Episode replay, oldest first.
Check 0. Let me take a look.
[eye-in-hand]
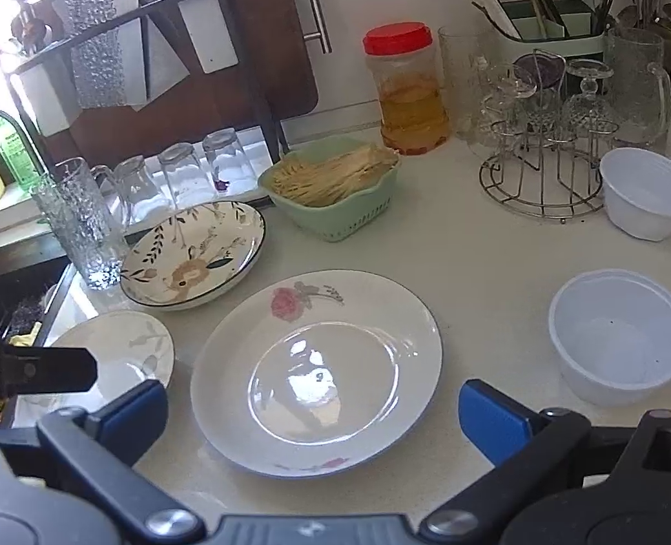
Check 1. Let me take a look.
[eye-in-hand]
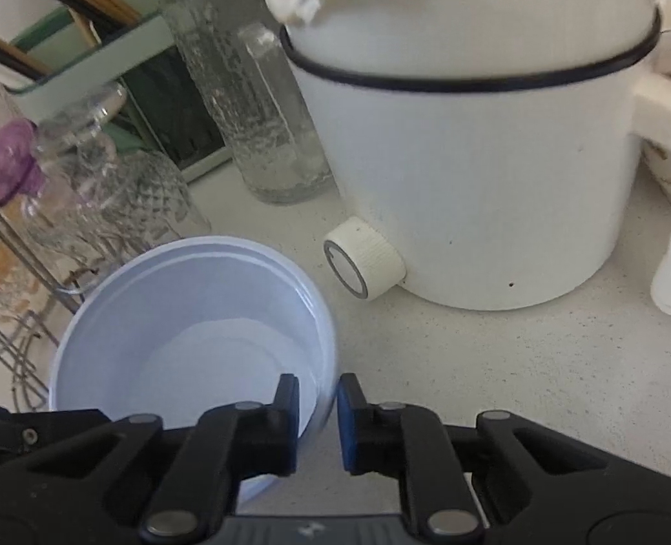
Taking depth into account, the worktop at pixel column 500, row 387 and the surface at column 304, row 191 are 17.9 cm apart.
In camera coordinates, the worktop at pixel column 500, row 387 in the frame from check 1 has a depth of 20.3 cm.
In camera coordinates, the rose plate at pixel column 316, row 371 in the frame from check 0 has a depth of 39.0 cm.
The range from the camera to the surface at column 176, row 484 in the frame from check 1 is 6.4 cm.
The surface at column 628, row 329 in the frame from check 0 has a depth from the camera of 34.5 cm.
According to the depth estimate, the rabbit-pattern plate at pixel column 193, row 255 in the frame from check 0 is 55.1 cm from the camera.
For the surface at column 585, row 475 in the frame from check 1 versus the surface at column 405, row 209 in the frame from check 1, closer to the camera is the surface at column 585, row 475 in the frame from check 1.
